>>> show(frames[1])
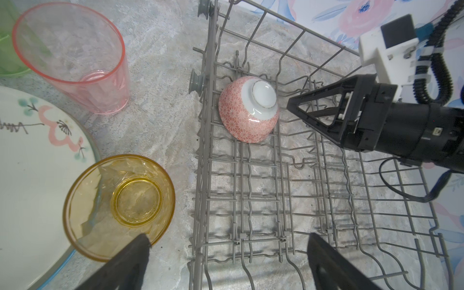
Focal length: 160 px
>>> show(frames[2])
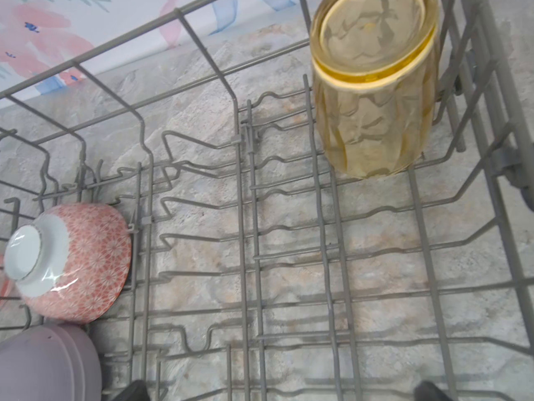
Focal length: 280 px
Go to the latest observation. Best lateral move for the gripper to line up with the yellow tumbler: right.
